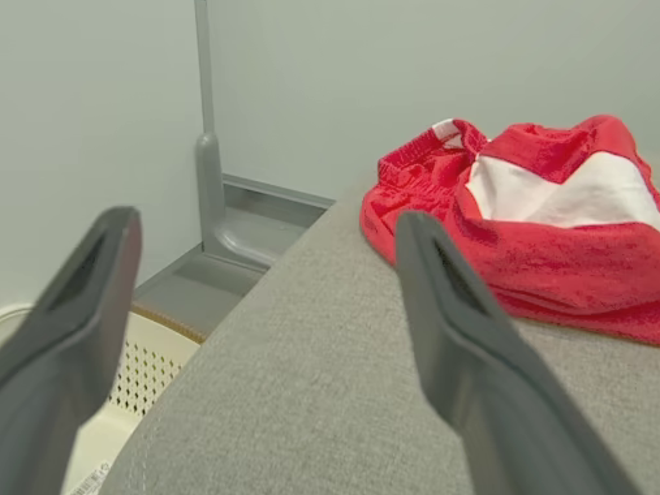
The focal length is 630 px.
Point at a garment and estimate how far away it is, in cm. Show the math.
Position in the image: (544, 201)
Endpoints: (555, 322), (598, 115)
Size in pixels = sqrt((598 - 555)^2 + (322 - 115)^2) = 211 px
Actual size ≈ 11.8 cm
Depth = focal length * actual size / size in pixels = 630 * 11.8 / 211 = 35.2 cm
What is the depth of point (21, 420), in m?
0.069
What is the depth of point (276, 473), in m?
0.274
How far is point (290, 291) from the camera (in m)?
0.391
